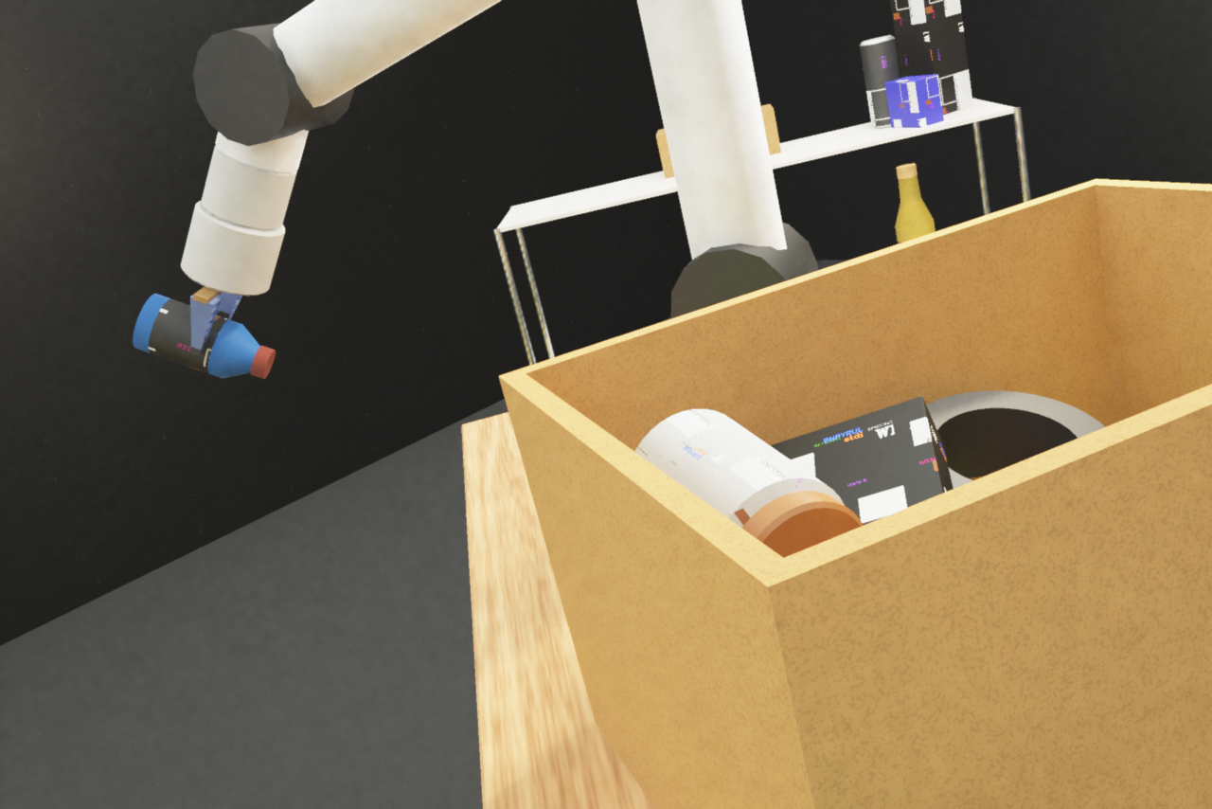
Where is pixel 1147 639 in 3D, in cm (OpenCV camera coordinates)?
(18.1, 7.9, 36.7)

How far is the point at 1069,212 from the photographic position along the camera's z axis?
0.674m

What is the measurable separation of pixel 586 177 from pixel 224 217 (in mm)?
3245

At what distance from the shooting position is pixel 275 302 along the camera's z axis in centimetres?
335.7

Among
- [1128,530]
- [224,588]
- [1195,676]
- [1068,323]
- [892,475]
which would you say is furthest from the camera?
[224,588]

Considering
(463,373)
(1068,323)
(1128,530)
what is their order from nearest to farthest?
(1128,530) < (1068,323) < (463,373)

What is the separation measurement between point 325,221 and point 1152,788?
3319 millimetres

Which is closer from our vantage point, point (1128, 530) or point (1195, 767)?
point (1128, 530)

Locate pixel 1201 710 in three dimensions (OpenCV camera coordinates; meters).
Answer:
(0.208, 0.107, 0.384)

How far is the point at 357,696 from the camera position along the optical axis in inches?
88.29

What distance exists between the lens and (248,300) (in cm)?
330.1

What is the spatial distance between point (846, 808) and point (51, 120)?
122.51 inches

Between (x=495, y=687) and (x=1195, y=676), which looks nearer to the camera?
(x=1195, y=676)

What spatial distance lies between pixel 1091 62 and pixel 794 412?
11.788 feet

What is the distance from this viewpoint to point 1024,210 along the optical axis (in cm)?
66.3

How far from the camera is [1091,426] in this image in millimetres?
597

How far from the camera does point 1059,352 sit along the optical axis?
27.39 inches

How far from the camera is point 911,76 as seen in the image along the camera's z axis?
172.9 centimetres

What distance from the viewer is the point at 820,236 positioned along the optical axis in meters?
4.773

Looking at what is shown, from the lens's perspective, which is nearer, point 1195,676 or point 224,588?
point 1195,676

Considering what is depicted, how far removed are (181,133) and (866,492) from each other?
9.946ft

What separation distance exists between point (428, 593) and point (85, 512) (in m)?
1.111

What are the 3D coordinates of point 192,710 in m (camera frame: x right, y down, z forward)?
(-0.884, 0.653, 2.351)
